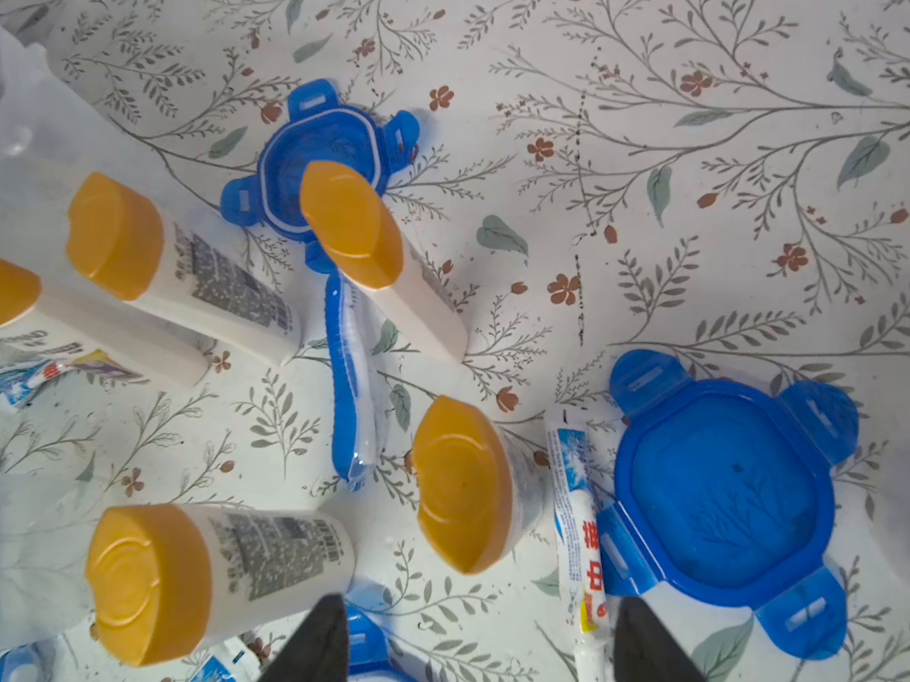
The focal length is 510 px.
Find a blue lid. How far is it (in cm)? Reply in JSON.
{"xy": [722, 520], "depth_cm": 21.7}
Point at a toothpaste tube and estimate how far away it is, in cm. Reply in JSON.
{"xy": [574, 510], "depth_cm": 21.4}
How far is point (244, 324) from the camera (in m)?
0.238
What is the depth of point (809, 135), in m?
0.261
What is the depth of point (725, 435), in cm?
22.4
